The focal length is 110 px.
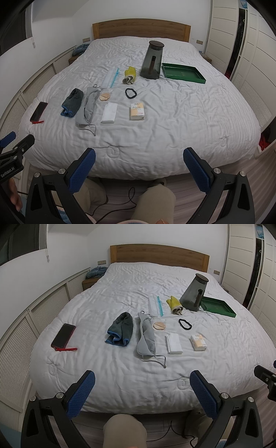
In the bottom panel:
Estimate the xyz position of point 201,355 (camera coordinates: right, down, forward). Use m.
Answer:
(0.251, 0.076, 0.388)

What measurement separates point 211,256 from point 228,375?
93.44 inches

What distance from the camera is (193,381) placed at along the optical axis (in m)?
0.098

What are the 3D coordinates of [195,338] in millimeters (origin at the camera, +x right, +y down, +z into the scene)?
(247, 8, 439)

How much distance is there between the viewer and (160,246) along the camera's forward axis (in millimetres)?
1458

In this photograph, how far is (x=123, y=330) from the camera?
44.6 cm

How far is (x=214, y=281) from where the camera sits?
1.233 meters

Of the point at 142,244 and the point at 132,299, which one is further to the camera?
the point at 142,244

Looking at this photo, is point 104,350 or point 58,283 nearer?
point 104,350

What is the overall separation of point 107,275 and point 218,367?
1.431m

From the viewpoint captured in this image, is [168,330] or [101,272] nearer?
[168,330]

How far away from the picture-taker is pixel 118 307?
622 millimetres

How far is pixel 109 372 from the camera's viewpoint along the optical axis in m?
0.350

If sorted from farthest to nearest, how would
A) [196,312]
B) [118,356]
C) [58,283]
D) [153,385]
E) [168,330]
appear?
[58,283], [196,312], [168,330], [118,356], [153,385]

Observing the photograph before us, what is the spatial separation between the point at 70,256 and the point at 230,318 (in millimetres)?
2054

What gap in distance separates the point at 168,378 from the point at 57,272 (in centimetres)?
164.9

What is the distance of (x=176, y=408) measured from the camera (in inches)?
12.95

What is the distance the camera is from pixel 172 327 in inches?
19.83

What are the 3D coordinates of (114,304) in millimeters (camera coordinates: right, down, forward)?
(-144, -193, 657)

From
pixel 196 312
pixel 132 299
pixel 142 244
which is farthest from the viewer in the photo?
pixel 142 244

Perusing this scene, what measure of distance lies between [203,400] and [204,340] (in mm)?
449

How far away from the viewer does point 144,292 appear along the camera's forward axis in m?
0.804

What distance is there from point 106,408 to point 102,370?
0.146 m
